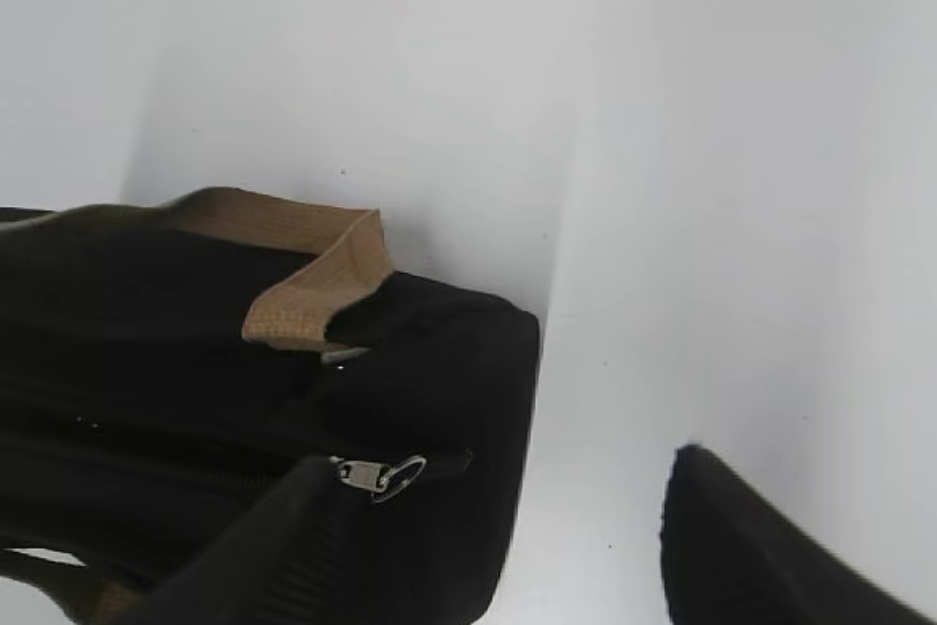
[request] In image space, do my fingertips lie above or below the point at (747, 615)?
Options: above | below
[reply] above
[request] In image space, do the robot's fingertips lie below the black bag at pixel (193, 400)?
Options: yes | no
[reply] yes
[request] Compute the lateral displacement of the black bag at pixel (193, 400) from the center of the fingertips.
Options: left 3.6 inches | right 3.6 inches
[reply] left 3.6 inches
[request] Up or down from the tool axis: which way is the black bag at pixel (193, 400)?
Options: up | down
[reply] down
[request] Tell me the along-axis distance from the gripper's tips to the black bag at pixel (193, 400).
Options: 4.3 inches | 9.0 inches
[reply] 4.3 inches
